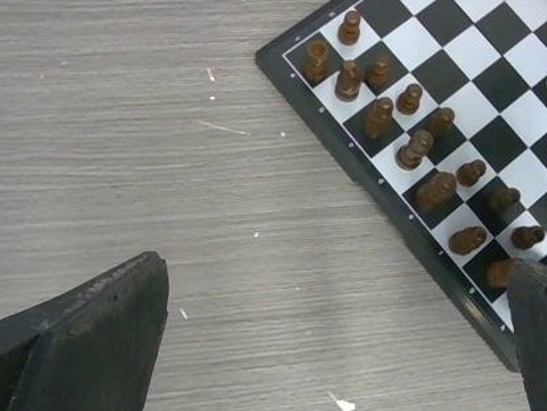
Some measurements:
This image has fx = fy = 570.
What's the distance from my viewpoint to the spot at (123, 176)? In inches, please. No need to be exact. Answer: 16in.
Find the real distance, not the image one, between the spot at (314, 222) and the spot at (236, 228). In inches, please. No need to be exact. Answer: I'd say 2in.
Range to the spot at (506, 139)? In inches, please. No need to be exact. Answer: About 15in.
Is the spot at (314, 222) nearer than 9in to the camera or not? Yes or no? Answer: No
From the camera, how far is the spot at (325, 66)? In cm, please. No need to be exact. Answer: I'd estimate 39cm.
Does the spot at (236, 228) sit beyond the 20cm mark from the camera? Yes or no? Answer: Yes
